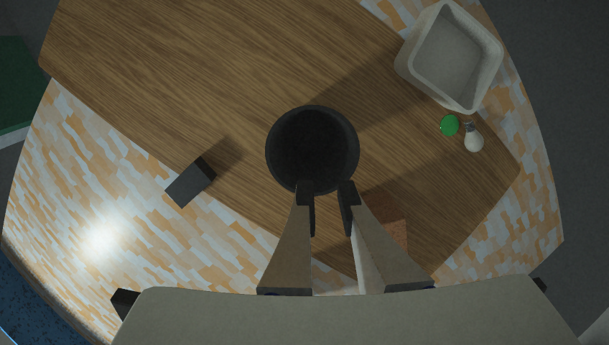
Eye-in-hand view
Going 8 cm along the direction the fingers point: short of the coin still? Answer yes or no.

Yes.

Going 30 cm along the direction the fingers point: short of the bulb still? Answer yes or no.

No.

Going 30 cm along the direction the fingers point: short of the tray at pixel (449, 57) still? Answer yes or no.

No.

